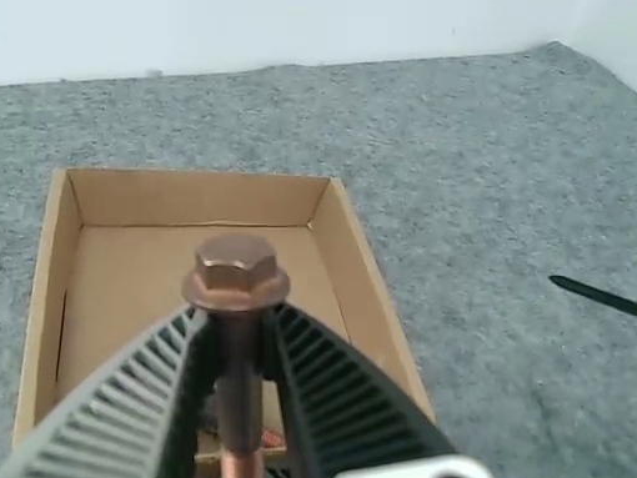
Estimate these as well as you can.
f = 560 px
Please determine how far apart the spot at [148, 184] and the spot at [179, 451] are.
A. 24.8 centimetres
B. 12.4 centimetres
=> A. 24.8 centimetres
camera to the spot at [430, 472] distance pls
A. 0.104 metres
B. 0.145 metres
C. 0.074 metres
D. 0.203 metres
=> C. 0.074 metres
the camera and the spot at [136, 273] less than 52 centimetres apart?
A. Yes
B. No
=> A. Yes
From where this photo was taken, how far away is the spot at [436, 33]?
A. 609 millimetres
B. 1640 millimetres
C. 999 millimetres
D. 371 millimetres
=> A. 609 millimetres
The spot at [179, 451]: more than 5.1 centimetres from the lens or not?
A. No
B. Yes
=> B. Yes
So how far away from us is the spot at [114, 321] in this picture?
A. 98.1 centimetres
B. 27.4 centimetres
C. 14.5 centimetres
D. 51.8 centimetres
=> B. 27.4 centimetres
